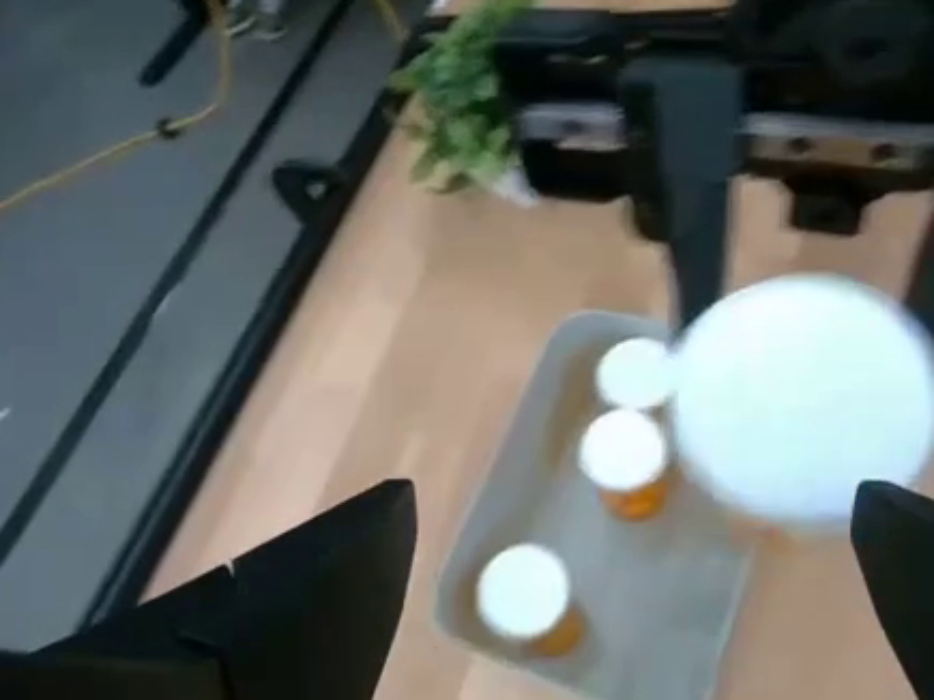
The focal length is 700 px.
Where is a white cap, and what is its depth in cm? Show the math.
Pixel: (524, 580)
Endpoints: (523, 544), (523, 638)
Size in the image = 638 - 544 = 94 px
Physical size ≈ 4.6 cm
Distance = focal length · physical size / size in the image = 700 · 4.6 / 94 = 34.3 cm
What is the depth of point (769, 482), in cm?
12.3
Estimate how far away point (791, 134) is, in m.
0.18
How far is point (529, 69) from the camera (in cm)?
18.9
